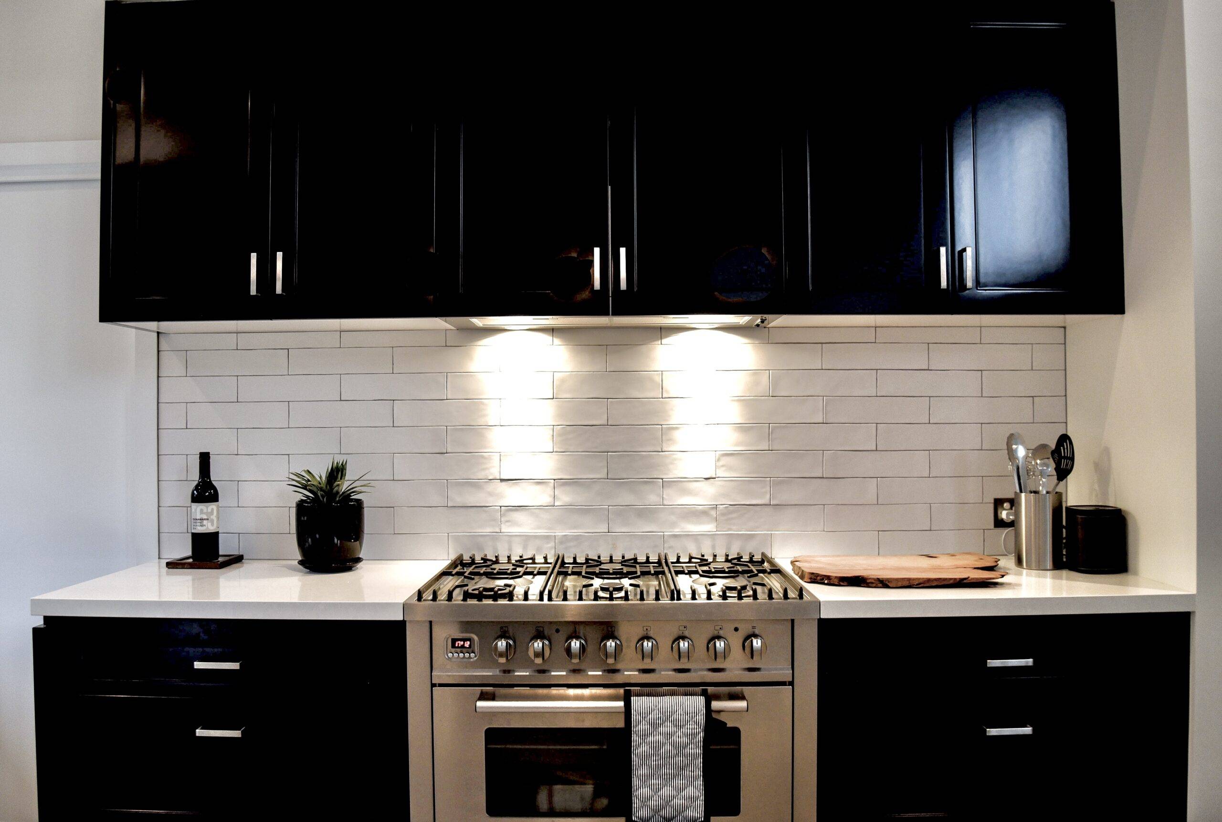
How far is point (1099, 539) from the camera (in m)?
2.135
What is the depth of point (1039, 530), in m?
2.219
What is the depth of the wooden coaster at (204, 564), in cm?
231.4
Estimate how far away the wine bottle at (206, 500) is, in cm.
234.6
